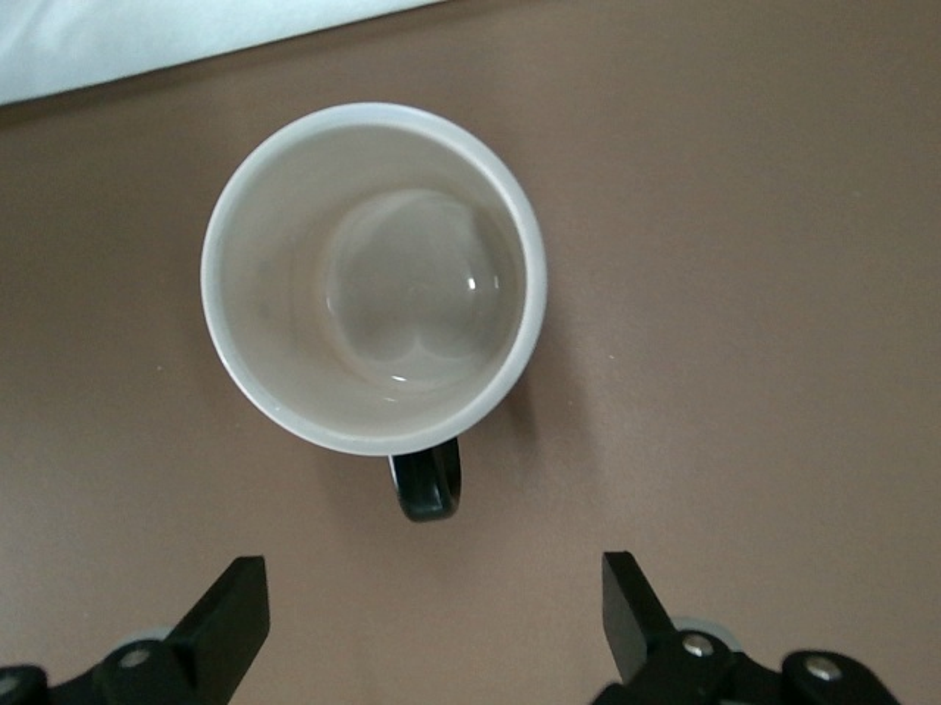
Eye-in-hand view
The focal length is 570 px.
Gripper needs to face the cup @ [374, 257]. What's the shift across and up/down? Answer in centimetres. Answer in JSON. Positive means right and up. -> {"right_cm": -3.0, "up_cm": 9.1}
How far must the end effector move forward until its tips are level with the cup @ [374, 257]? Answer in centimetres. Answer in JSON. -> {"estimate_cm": 8.8}
